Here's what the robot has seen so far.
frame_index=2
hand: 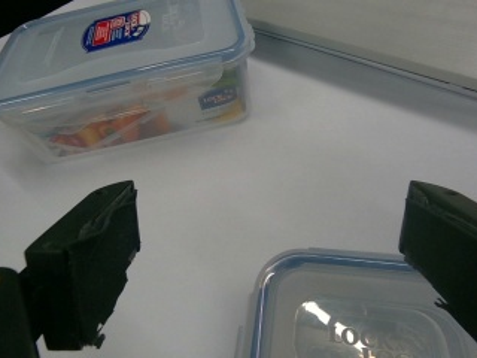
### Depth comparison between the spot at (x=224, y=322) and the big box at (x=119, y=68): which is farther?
The big box at (x=119, y=68).

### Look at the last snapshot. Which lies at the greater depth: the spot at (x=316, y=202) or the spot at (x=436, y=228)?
The spot at (x=316, y=202).

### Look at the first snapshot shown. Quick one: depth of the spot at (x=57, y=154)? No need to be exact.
~26 centimetres.

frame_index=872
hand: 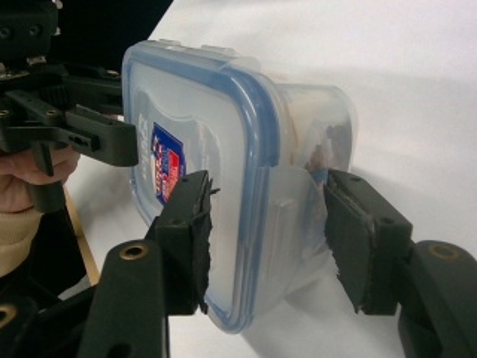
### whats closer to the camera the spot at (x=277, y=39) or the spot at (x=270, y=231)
The spot at (x=270, y=231).

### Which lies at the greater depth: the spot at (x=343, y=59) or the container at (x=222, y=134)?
The spot at (x=343, y=59).

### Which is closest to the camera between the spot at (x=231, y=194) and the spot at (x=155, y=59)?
The spot at (x=231, y=194).

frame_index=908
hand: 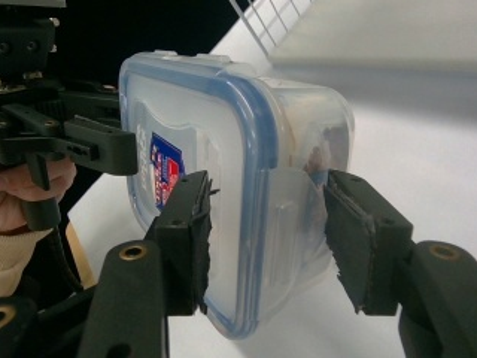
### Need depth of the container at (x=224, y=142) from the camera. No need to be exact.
~10 centimetres.

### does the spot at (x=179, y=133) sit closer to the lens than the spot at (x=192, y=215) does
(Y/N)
N.

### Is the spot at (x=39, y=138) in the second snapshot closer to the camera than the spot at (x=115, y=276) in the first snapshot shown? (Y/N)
N.

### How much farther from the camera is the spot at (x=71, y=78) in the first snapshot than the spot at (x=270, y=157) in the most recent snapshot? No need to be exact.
14 centimetres.

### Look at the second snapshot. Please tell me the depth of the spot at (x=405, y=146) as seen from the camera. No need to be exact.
~14 centimetres.

